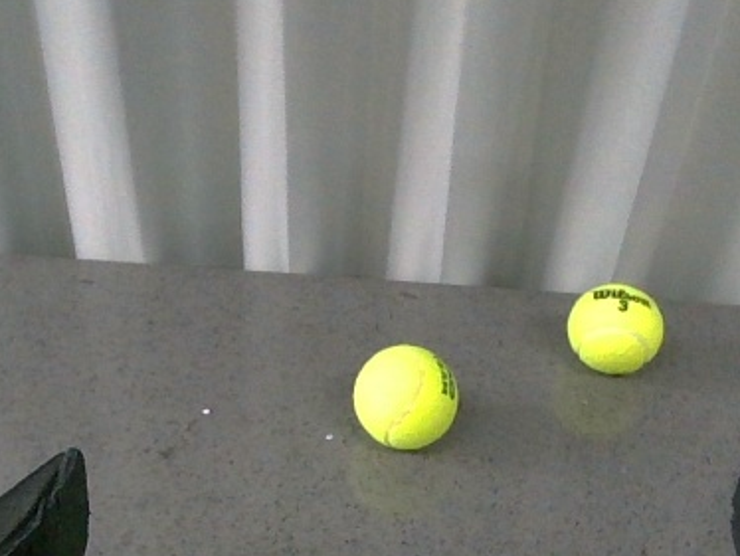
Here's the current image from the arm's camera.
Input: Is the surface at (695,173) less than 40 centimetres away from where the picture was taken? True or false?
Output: false
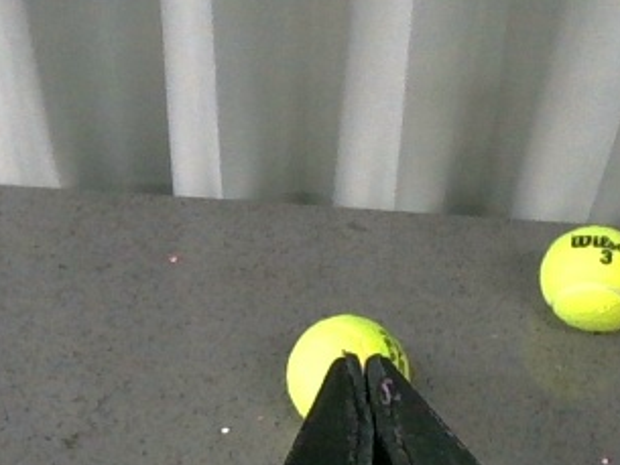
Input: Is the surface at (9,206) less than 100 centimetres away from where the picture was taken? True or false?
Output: true
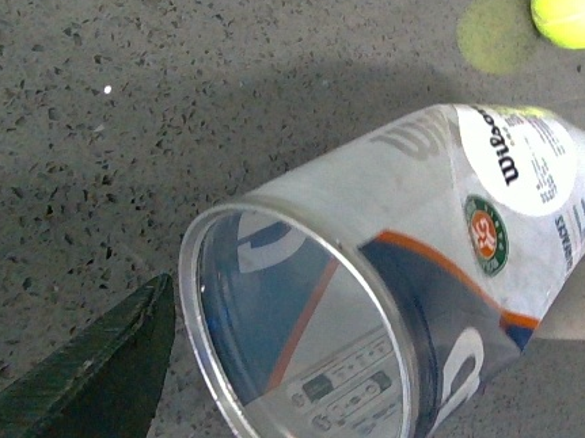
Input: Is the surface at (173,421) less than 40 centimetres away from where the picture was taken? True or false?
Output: true
